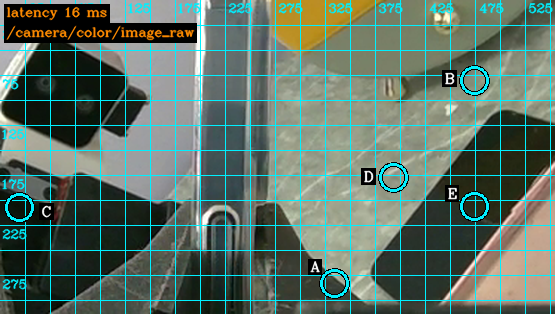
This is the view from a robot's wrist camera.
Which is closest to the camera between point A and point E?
Point A.

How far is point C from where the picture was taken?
9.5 inches.

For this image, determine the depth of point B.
19.5 inches.

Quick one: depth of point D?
19.5 inches.

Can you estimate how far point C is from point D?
12.3 inches.

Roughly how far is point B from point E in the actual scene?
4.9 inches.

